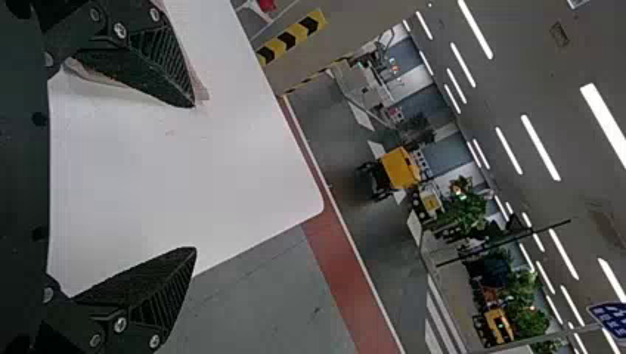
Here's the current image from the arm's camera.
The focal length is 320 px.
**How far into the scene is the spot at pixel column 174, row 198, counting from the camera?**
That's 29.0 centimeters.

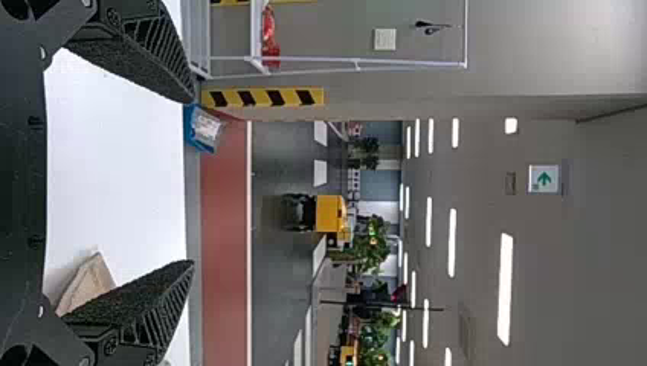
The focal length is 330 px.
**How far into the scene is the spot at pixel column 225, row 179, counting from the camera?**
That's 258.5 centimeters.

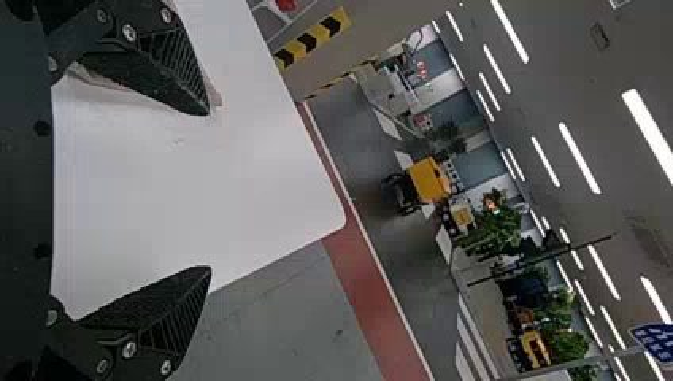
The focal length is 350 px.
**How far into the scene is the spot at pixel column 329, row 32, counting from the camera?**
That's 225.4 centimeters.

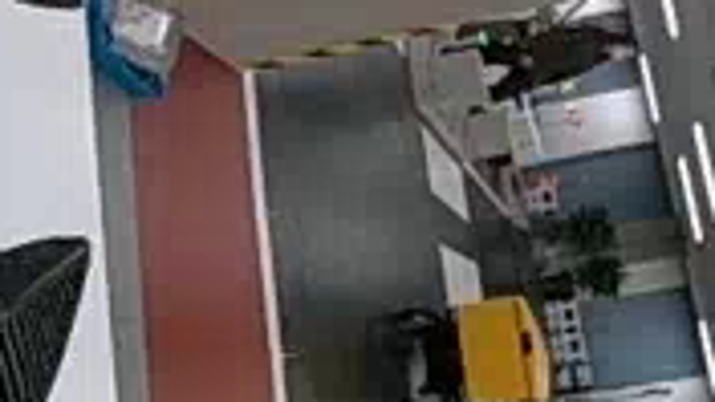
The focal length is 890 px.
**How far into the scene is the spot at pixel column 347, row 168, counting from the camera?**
That's 452.4 centimeters.

